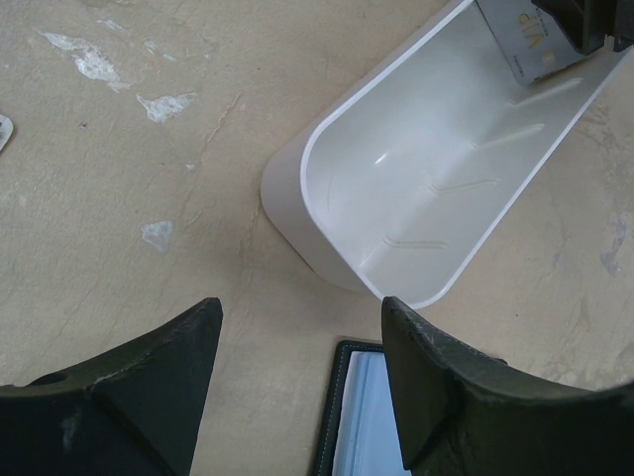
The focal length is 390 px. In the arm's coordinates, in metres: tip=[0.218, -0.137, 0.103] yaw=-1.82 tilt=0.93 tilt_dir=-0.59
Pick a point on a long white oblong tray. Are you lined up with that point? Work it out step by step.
Long white oblong tray: at (390, 190)
Where the gripper would land if lowered straight down: (244, 286)
Error right in the image ≈ 0.103 m
Error up in the image ≈ 0.063 m
Image right, in the arm's axes = (cos(yaw), sin(yaw)) = (cos(-1.82), sin(-1.82)) = (-0.247, -0.969)
Image up, in the arm's axes = (-sin(yaw), cos(yaw)) = (0.969, -0.247)
Move = error right × image right + error up × image up = 0.103 × (-0.247, -0.969) + 0.063 × (0.969, -0.247) = (0.036, -0.115) m
Goal = tip + move = (0.218, -0.137) + (0.036, -0.115) = (0.254, -0.252) m
Length of the move = √(0.036² + (-0.115)²) = 0.121 m
Lined up (within 0.02 m)? 0.121 ≥ 0.02, so no
